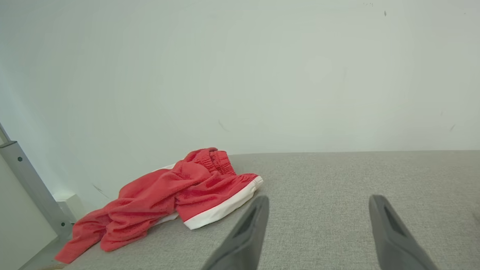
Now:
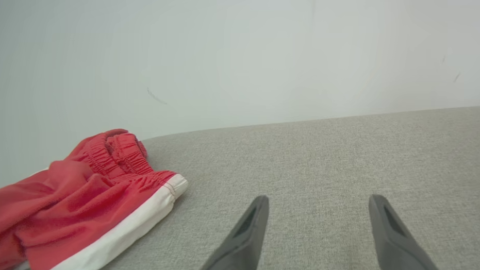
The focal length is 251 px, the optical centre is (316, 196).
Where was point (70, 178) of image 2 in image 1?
[204, 171]
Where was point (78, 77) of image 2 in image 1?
[171, 107]
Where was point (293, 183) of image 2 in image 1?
[324, 188]
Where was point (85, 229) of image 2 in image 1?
[215, 197]
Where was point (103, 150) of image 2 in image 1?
[209, 159]
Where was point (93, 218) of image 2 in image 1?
[218, 192]
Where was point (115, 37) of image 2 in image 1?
[204, 84]
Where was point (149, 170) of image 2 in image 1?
[234, 174]
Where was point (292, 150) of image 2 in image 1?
[324, 170]
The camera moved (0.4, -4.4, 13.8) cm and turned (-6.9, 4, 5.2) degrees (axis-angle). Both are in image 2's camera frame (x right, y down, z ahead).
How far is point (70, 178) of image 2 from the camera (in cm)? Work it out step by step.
Same point in image 1: (204, 171)
Lens distortion: too large to triangulate
Depth ≈ 17.5 cm
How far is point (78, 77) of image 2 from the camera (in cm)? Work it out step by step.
Same point in image 1: (171, 107)
Lens distortion: too large to triangulate
Depth ≈ 44.6 cm
